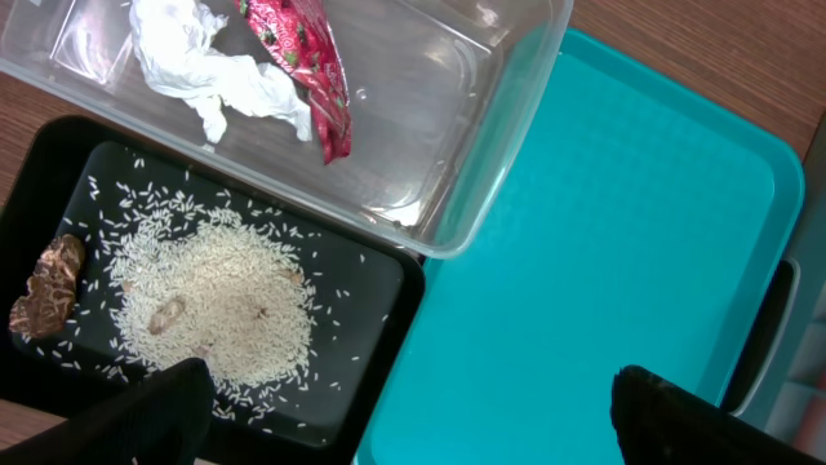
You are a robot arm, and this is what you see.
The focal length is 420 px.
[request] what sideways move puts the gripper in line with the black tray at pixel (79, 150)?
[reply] 0.237 metres to the left
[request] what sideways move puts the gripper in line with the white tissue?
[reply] 0.143 metres to the left
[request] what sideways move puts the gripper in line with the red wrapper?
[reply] 0.086 metres to the left
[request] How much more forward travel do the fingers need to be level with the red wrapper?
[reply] about 0.245 metres
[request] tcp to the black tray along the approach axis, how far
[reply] about 0.216 metres
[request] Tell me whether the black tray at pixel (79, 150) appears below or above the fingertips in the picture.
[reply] above
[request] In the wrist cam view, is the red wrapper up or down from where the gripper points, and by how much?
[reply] 0.077 metres up
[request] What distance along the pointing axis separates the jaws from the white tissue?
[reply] about 0.210 metres
